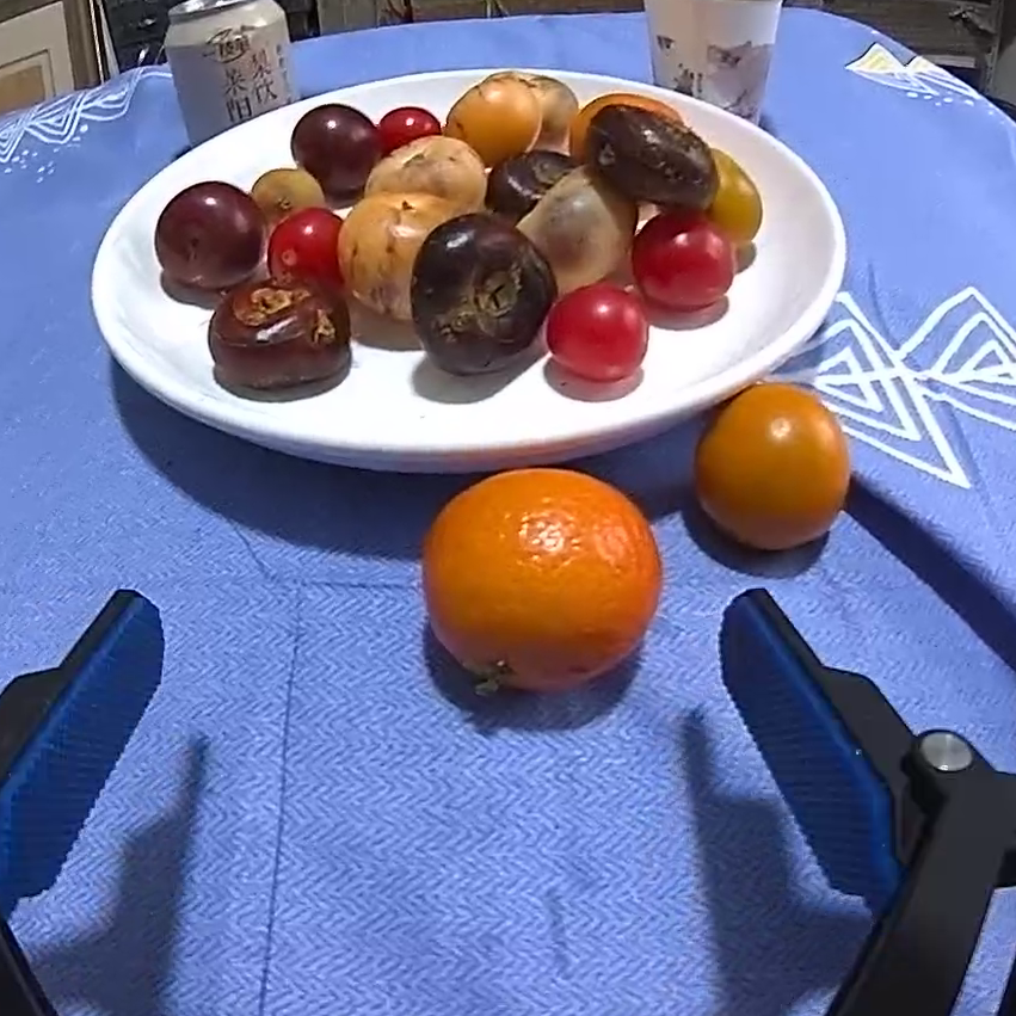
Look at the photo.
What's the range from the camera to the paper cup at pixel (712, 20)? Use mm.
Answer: 283mm.
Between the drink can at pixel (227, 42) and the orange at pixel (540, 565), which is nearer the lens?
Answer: The orange.
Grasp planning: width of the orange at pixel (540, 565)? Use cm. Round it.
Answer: 4cm.
